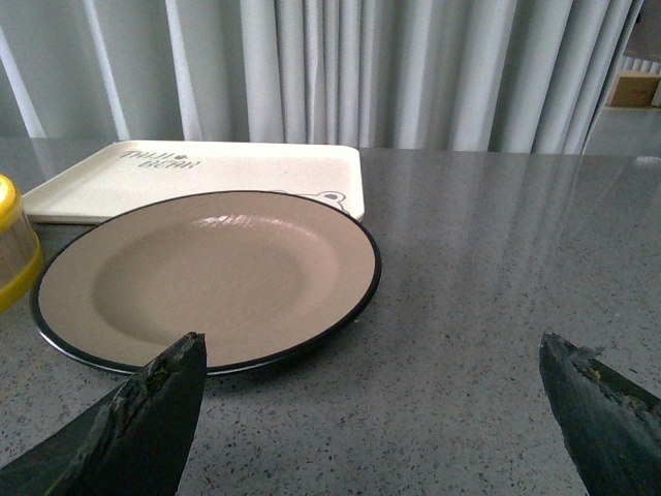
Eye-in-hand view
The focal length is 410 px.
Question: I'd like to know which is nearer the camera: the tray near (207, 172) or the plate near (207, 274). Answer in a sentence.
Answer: It looks like the plate is nearer.

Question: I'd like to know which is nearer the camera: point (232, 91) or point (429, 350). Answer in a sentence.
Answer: It looks like point (429, 350) is nearer.

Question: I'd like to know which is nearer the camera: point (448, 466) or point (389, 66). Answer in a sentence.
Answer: It looks like point (448, 466) is nearer.

